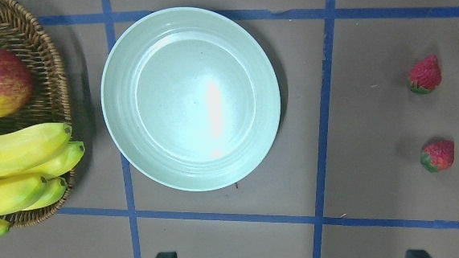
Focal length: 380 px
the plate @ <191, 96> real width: 0.19 meters
